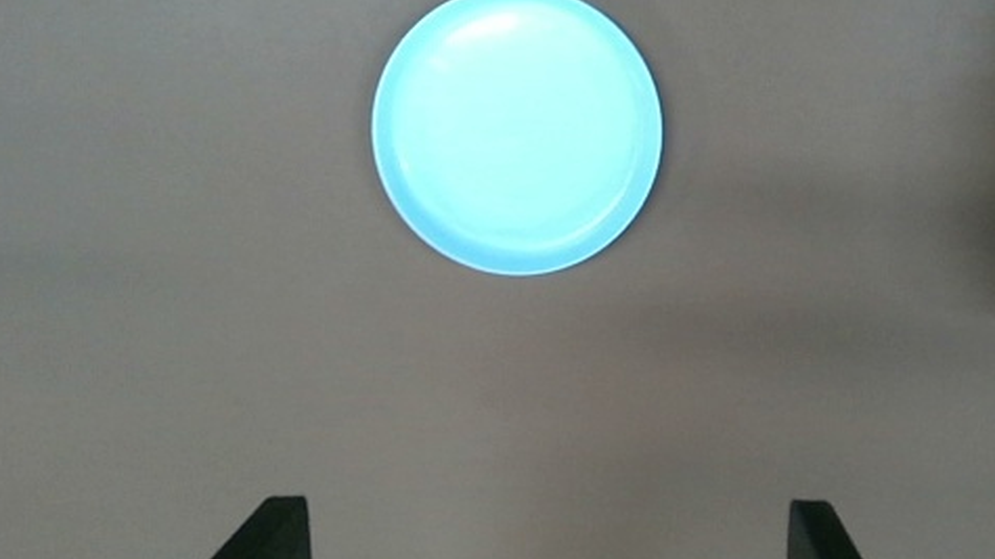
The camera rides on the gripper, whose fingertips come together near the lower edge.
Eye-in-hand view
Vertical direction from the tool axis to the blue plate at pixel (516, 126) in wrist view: up
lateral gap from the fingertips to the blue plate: left: 4.5 centimetres
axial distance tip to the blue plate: 37.7 centimetres
